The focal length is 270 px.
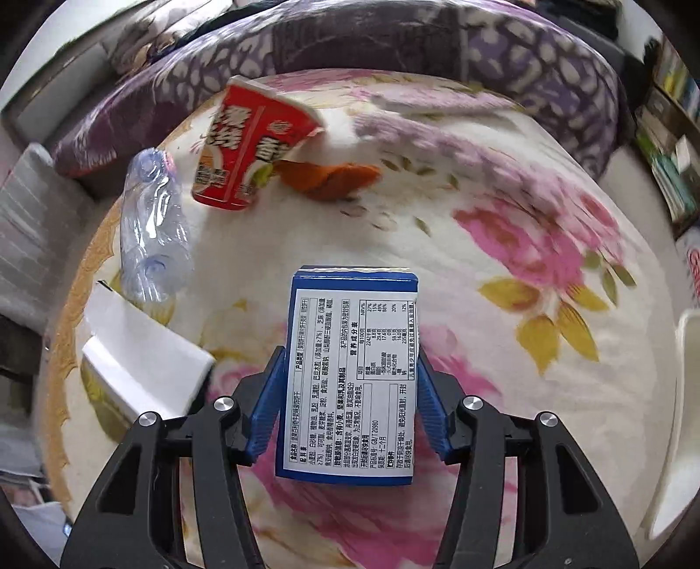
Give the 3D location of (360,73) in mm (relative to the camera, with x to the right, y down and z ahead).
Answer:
(13, -256, 252)

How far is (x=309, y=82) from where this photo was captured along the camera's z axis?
0.25m

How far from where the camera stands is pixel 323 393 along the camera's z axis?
95 mm

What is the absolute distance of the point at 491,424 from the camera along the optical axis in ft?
0.21

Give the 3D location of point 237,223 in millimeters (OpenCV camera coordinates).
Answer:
(-80, -44, 176)

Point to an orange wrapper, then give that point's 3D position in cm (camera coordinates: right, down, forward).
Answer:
(332, 177), at (-1.1, -6.7, 15.7)

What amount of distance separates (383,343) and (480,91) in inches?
12.08

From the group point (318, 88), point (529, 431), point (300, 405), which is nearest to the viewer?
point (529, 431)

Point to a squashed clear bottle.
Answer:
(153, 228)

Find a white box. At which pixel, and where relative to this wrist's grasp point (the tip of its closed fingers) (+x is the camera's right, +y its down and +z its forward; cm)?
(140, 355), offset (-12.2, 0.3, -1.3)

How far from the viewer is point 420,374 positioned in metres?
0.09

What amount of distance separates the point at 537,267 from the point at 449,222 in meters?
0.06

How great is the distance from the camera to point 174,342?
120 mm

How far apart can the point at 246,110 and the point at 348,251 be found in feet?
0.37

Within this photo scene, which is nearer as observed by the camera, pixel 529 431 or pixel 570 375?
pixel 529 431

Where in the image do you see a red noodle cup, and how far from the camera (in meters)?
[253, 145], 0.150 meters

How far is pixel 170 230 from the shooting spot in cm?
14.9

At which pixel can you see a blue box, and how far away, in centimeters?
(350, 324), 10.6 centimeters

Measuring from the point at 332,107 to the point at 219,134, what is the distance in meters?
0.12

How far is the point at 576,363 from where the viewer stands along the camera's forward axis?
4.23 inches

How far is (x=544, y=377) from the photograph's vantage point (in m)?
0.11

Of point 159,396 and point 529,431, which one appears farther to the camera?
point 159,396
